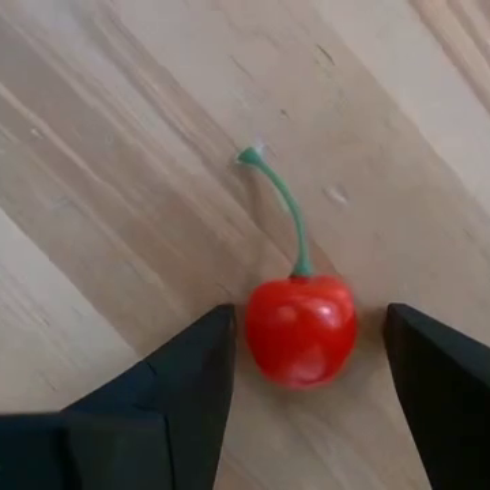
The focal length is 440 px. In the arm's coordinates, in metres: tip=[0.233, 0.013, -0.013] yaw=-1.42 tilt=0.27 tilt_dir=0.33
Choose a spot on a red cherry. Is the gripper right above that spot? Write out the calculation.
Red cherry: at (301, 327)
Going straight down, the gripper lands at: (317, 323)
Offset right in the picture ~ -0.004 m
Offset up in the picture ~ 0.004 m
Picture right, in the arm's axes = (cos(yaw), sin(yaw)) = (cos(-1.42), sin(-1.42)) = (0.150, -0.989)
Picture up, in the arm's axes = (-sin(yaw), cos(yaw)) = (0.989, 0.150)
Move = offset right * picture right + offset up * picture up = -0.004 * (0.150, -0.989) + 0.004 * (0.989, 0.150) = (0.003, 0.005) m
Target = tip + move = (0.233, 0.013) + (0.003, 0.005) = (0.236, 0.018) m
Distance to move = sqrt(0.003**2 + 0.005**2) = 0.006 m
Lined up (within 0.02 m)? 0.006 < 0.02, so yes
